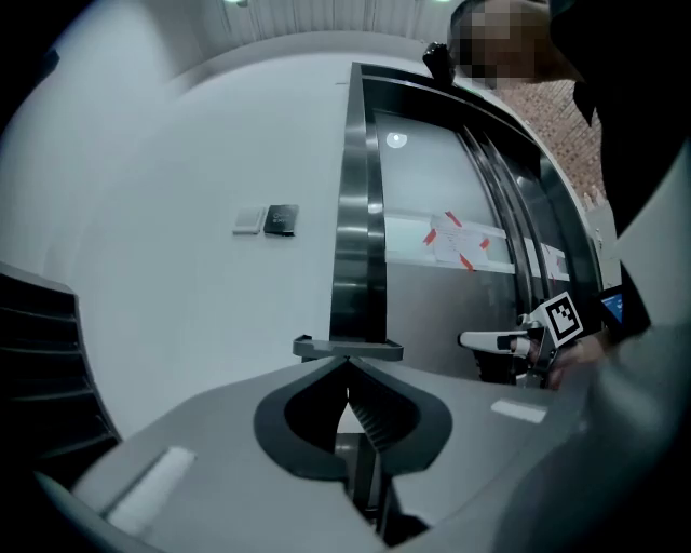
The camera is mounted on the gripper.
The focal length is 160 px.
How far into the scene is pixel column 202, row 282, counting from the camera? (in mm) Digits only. 374
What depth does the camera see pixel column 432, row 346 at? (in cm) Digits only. 52.6
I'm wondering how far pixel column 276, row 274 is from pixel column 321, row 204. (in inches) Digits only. 9.0
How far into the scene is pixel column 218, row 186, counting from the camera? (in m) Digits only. 0.456
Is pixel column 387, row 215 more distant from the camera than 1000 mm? No
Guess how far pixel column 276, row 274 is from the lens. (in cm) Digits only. 38.8
